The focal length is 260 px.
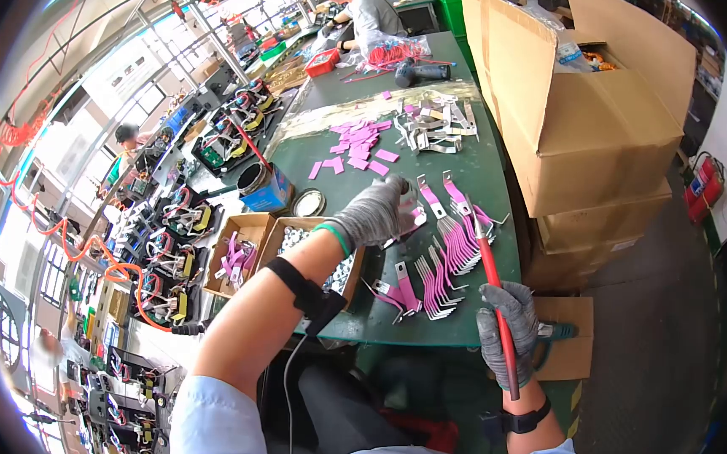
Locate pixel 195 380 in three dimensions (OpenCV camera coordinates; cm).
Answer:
(-16.5, 14.7, 17.9)

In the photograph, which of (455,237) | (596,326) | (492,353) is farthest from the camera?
(596,326)

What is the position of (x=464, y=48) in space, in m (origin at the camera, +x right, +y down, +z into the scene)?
(0.394, -0.713, 0.793)

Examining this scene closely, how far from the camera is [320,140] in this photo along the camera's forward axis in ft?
2.423

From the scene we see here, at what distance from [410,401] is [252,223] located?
3.055 feet

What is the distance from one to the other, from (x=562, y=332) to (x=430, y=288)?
2.238 ft

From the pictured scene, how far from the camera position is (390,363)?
1.029m

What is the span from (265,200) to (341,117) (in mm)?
368

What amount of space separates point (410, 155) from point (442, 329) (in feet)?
1.261

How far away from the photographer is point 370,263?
0.472 meters

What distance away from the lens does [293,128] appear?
0.841 meters

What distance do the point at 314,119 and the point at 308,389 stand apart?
833 millimetres

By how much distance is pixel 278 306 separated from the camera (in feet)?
0.847

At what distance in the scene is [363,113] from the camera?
2.399ft

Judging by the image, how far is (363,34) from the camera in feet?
3.747

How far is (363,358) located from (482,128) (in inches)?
39.99

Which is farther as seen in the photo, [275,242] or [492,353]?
[275,242]

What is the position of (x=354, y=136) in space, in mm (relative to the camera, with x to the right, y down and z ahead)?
(-25, -246, 672)

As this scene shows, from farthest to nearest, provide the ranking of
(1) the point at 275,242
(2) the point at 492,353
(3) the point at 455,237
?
(1) the point at 275,242 > (3) the point at 455,237 > (2) the point at 492,353

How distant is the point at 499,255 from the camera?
0.385 meters

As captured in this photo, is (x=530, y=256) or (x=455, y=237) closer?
(x=455, y=237)

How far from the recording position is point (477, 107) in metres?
0.575
